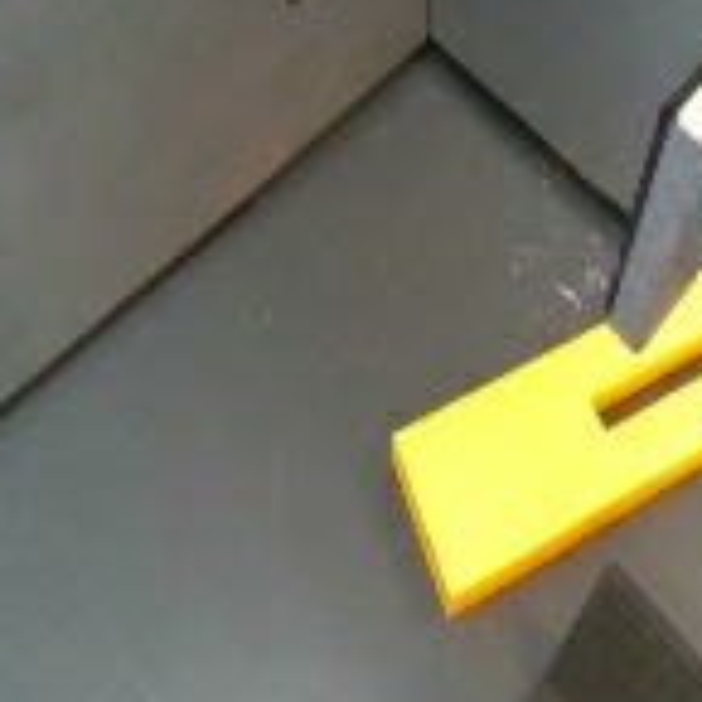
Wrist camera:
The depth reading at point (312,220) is 14.3 inches.
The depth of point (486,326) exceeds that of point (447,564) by 2.5 inches.
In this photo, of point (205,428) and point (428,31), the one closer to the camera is point (205,428).
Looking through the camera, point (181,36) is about 13.3 inches away.
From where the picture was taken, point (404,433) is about 11.5 inches away.
